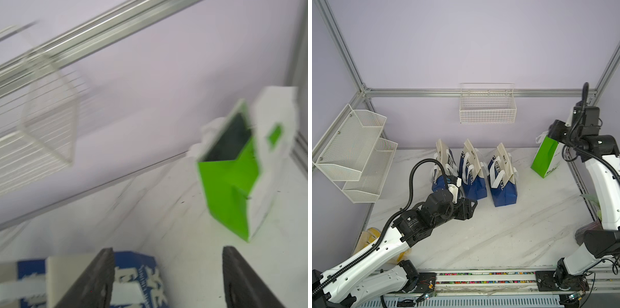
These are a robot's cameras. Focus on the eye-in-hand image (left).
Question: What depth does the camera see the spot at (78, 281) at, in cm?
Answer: I'd say 7.6 cm.

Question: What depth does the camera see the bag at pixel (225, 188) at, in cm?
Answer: I'd say 28.5 cm.

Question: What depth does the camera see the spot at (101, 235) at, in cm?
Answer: I'd say 55.9 cm.

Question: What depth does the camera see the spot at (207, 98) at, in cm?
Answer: I'd say 45.5 cm.

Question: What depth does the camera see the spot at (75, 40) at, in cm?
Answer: I'd say 30.3 cm.

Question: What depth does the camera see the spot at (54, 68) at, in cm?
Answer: I'd say 32.4 cm.

